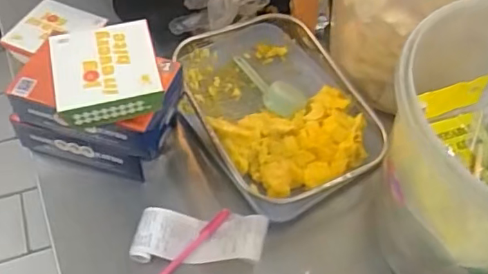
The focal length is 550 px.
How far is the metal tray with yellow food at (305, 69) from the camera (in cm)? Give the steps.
Edges: (200, 34), (326, 198)
True size ≈ 28.4 cm
Size in pixels = sqrt((326 - 200)^2 + (198 - 34)^2) = 207 px
Distance from the camera = focal length * true size / size in pixels = 550 * 28.4 / 207 = 75.5 cm
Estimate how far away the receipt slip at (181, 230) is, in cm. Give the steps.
Edges: (134, 234), (263, 243)
True size ≈ 15.1 cm
Size in pixels = sqrt((263 - 134)^2 + (243 - 234)^2) = 129 px
Distance from the camera = focal length * true size / size in pixels = 550 * 15.1 / 129 = 64.4 cm
